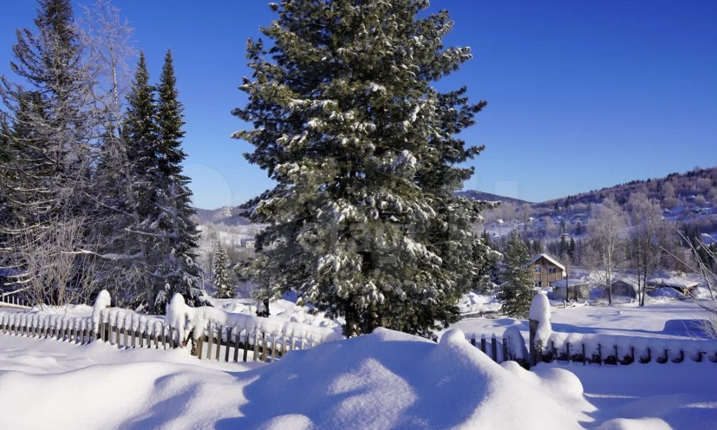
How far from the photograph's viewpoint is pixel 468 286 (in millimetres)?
11719

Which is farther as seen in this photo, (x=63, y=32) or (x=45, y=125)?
(x=63, y=32)

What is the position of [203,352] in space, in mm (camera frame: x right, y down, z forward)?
(-3083, 2730, 7766)

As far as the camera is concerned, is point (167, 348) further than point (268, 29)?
No

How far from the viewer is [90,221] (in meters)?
17.6

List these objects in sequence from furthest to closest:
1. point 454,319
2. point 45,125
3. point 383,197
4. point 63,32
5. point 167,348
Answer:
1. point 63,32
2. point 45,125
3. point 454,319
4. point 383,197
5. point 167,348

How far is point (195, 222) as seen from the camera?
21203 millimetres

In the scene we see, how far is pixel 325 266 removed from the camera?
8805 millimetres

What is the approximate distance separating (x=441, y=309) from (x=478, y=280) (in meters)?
2.21

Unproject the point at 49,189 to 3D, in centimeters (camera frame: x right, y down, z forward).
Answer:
(-1368, -113, 1731)

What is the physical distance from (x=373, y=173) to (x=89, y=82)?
45.0ft

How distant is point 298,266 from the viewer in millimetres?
10344

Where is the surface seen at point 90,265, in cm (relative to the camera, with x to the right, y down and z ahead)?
(-1185, 223, 1730)

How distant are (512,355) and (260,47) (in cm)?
948

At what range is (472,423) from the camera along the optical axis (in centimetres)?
269

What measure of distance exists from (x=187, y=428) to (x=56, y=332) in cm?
946

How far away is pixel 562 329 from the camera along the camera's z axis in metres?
19.5

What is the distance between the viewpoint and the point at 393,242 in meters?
9.05

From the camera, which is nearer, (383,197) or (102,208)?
(383,197)

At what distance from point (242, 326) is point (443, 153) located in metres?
7.52

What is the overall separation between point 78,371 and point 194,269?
16886 mm

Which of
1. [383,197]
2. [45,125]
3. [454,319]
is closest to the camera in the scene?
[383,197]

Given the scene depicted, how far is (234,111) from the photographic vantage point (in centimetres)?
1083
